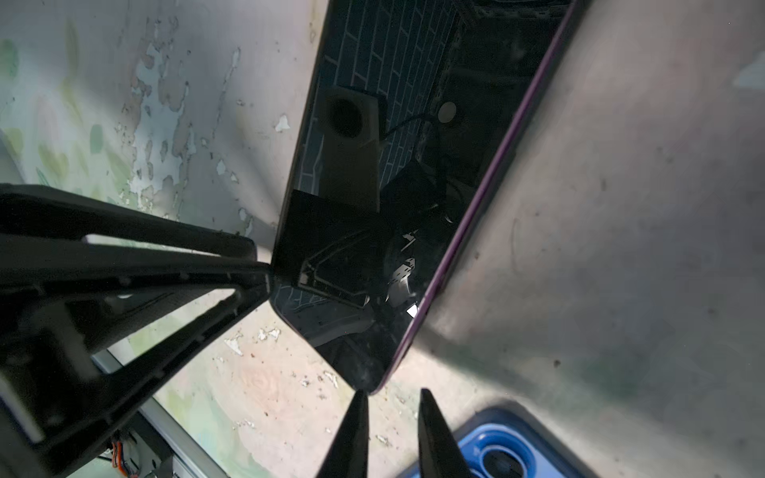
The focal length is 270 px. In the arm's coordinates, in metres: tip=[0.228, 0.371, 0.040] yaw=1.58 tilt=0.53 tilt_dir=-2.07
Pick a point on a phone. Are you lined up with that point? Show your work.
Phone: at (431, 75)
Where the gripper would land: (412, 362)
Error right in the picture ≈ 0.008 m
Error up in the picture ≈ 0.101 m
Picture right, in the arm's axes = (cos(yaw), sin(yaw)) = (cos(1.58), sin(1.58)) = (-0.009, 1.000)
Picture up, in the arm's axes = (-sin(yaw), cos(yaw)) = (-1.000, -0.009)
Move = error right × picture right + error up × picture up = 0.008 × (-0.009, 1.000) + 0.101 × (-1.000, -0.009) = (-0.101, 0.007) m
Target = tip + move = (0.228, 0.371) + (-0.101, 0.007) = (0.127, 0.378) m
Length of the move = √((-0.101)² + 0.007²) = 0.101 m
Lined up (within 0.02 m)? 0.101 ≥ 0.02, so no
